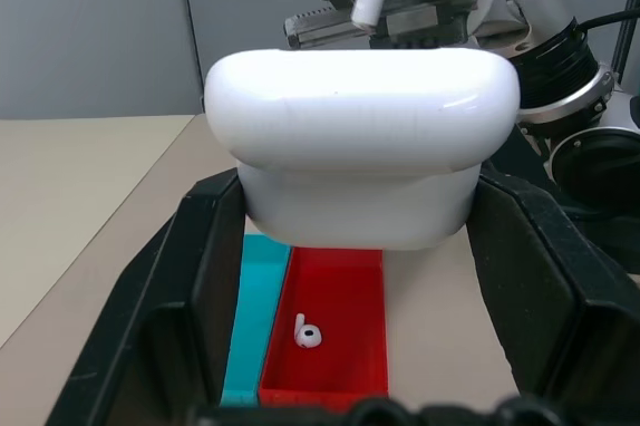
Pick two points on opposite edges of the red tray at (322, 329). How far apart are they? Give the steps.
True size ≈ 7.5 cm
Edge pixels: (273, 328), (384, 331)
Size in pixels = √((384 - 273)² + (331 - 328)²) = 111 px
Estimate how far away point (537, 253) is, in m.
0.065
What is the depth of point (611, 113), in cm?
29.8
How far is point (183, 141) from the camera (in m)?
0.651
